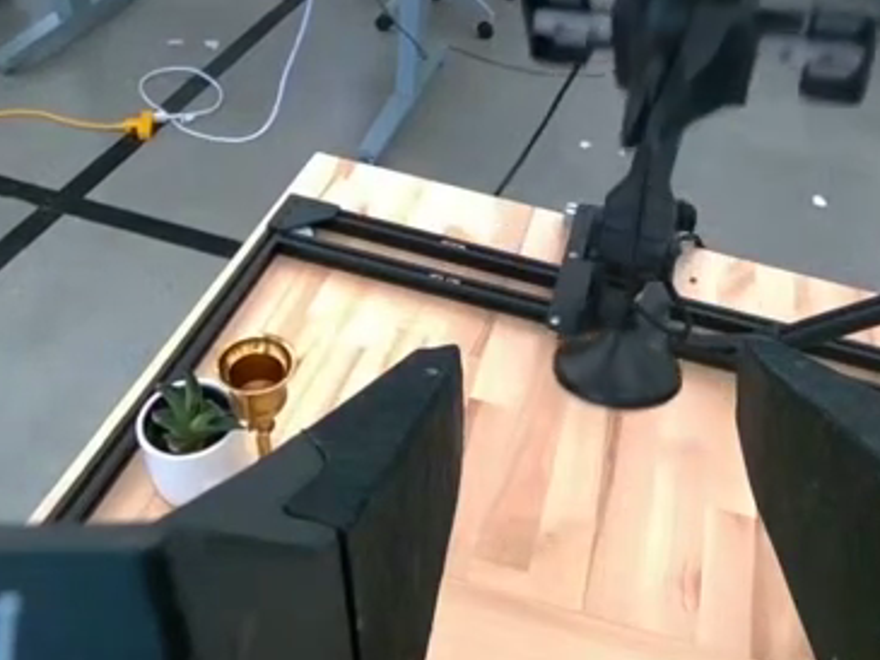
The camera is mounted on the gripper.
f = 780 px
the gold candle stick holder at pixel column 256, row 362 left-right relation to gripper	left
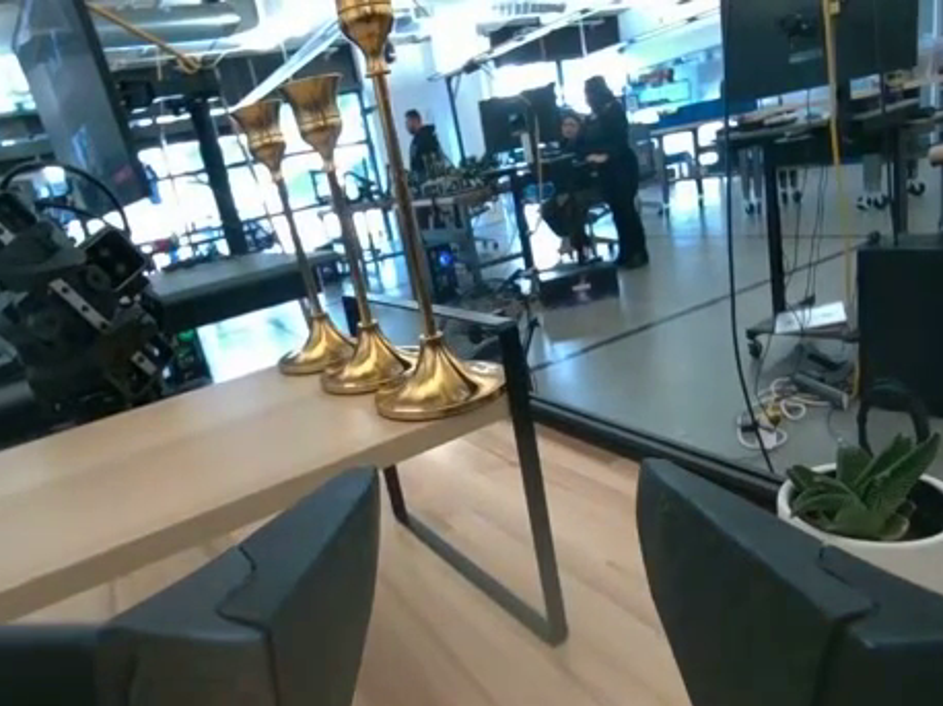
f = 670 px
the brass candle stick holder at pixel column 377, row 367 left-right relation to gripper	left
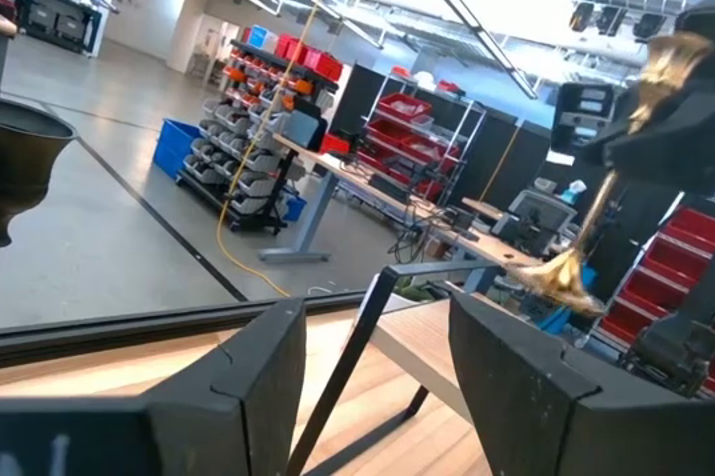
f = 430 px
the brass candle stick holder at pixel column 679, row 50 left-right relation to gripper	right
